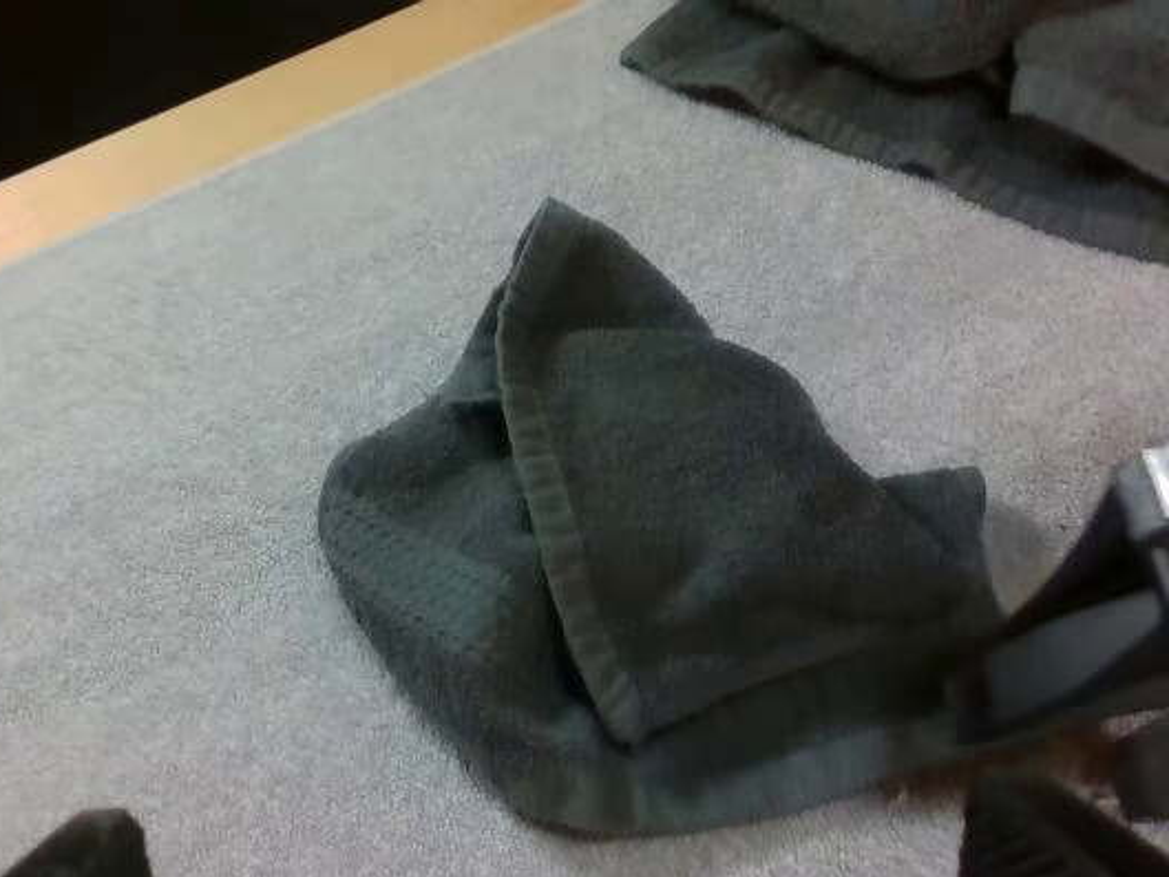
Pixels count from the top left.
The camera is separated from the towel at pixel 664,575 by 39.8 cm.
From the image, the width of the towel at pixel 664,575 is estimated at 19.9 cm.
